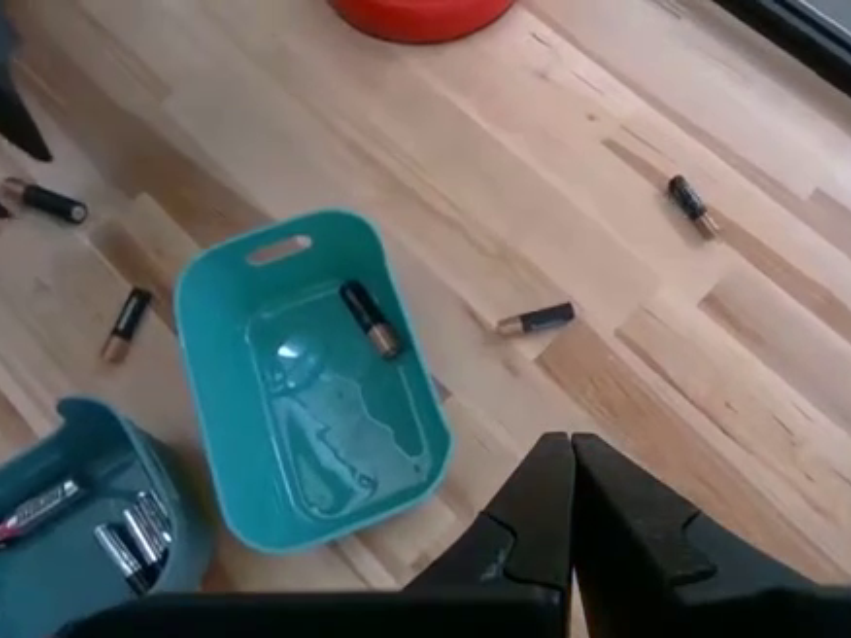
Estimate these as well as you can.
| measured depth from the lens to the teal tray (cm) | 35.0 |
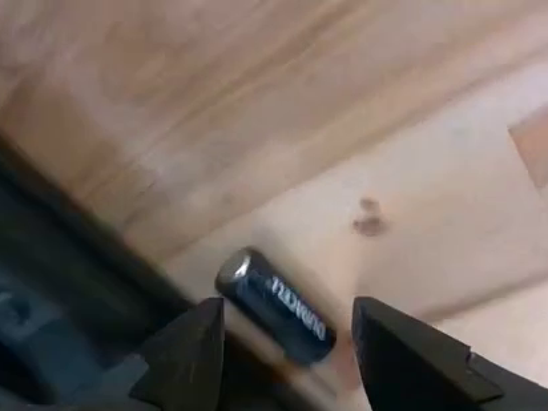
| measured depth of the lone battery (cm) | 11.1 |
